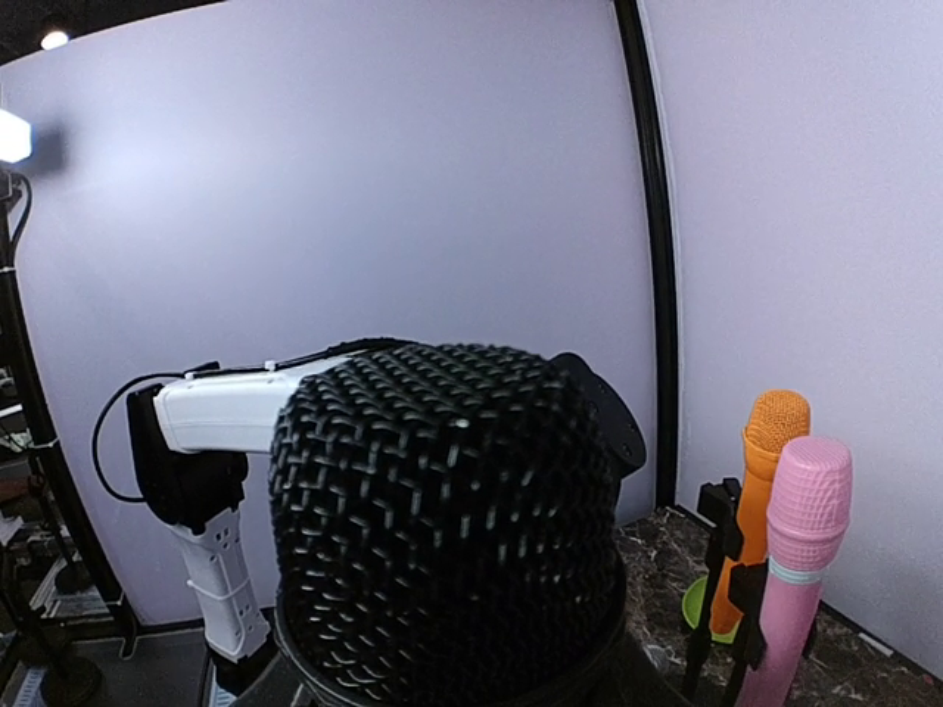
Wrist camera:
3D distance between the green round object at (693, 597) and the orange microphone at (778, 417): 478 millimeters
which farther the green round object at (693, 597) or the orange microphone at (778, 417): the green round object
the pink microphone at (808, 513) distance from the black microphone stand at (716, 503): 191 millimeters
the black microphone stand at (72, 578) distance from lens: 752 millimeters
